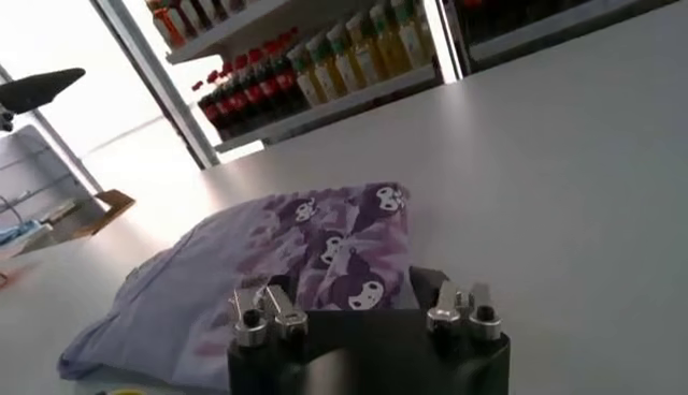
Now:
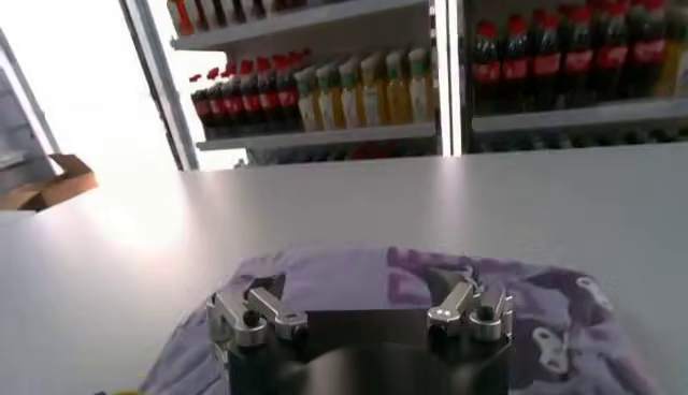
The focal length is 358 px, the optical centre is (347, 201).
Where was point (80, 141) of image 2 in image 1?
[114, 175]
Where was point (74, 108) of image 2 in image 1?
[103, 148]
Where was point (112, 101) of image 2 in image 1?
[133, 132]
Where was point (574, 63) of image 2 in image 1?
out of view
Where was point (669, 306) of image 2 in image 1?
out of view
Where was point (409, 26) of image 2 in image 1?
out of view
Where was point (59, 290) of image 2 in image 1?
[120, 289]
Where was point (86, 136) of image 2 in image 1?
[120, 171]
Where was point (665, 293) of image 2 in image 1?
out of view
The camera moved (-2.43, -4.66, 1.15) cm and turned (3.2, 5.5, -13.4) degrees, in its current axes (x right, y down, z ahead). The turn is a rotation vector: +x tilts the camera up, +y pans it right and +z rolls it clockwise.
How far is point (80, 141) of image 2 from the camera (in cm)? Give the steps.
Match in image 1: (114, 175)
Lens distortion: small
Without the rotation = (114, 175) rotated by (-3.2, -5.5, 13.4) degrees = (75, 133)
Parallax in y = 133 - 141 = -8 px, too small to triangulate
Depth by eye ≈ 238.2 cm
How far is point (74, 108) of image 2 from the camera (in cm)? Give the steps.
Match in image 1: (103, 148)
Lens distortion: small
Without the rotation = (103, 148) rotated by (-3.2, -5.5, 13.4) degrees = (71, 103)
Parallax in y = 103 - 108 = -5 px, too small to triangulate
Depth by eye ≈ 227.9 cm
